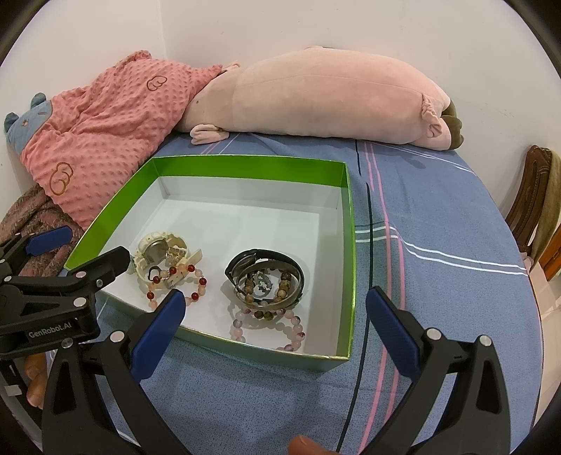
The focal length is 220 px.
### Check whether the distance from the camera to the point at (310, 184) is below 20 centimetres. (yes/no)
no

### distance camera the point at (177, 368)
Approximately 15.3 centimetres.

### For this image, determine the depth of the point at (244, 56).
The depth is 49.5 centimetres.

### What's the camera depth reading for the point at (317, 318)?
I'd estimate 18.5 centimetres.

